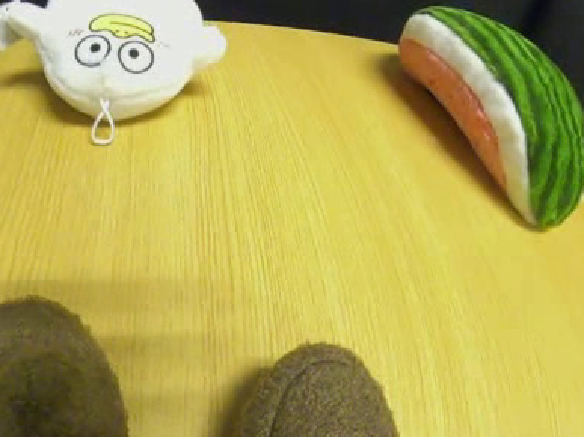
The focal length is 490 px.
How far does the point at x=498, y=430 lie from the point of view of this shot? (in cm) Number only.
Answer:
27.0
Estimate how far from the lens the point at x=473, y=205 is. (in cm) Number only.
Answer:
42.1
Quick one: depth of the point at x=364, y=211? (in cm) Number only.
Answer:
37.8
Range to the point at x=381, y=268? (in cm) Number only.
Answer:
33.9
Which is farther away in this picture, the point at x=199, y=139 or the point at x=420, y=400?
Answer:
point at x=199, y=139
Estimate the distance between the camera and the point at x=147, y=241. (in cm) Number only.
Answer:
30.9
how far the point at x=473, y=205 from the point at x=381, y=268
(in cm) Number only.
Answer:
14.2
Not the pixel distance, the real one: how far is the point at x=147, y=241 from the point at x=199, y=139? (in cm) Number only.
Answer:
13.2
